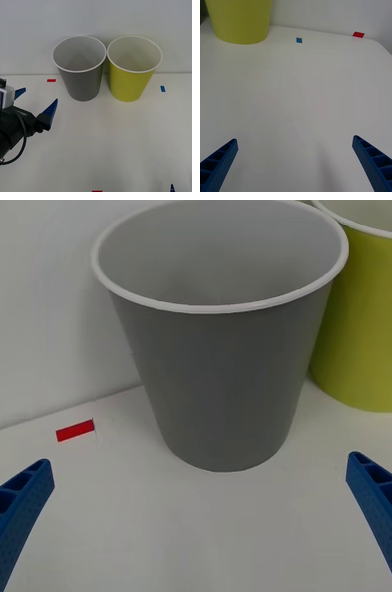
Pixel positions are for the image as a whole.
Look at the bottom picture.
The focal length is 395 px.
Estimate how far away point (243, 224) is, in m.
0.41
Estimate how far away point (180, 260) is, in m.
0.43
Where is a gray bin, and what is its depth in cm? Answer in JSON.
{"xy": [223, 333], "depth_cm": 26.7}
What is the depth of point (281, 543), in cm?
35.8
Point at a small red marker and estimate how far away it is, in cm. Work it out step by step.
Location: (75, 431)
Endpoints: (56, 437), (95, 425)
Size in the image = √((95 - 56)² + (437 - 425)²) = 41 px
True size ≈ 4.6 cm
Depth = focal length × true size / size in the image = 395 × 4.6 / 41 = 44.3 cm
